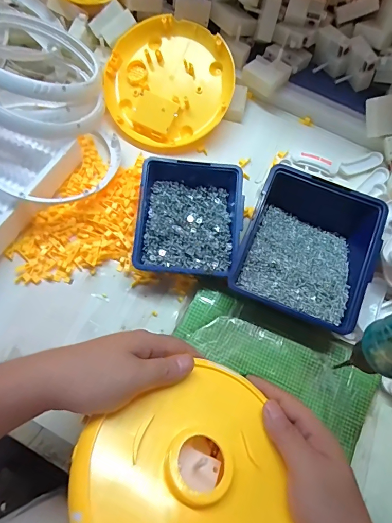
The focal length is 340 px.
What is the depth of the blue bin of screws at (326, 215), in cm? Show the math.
Opposite edges: (338, 184), (290, 315)
Physical size ≈ 16.9 cm
Size in the image = √((338 - 290)² + (315 - 184)²) = 140 px
Distance from the camera = focal length × physical size / size in the image = 340 × 16.9 / 140 = 41.0 cm
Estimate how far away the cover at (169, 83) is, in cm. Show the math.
Opposite edges: (169, 14), (169, 152)
Physical size ≈ 20.3 cm
Size in the image = 152 - 14 = 138 px
Distance from the camera = focal length × physical size / size in the image = 340 × 20.3 / 138 = 50.0 cm
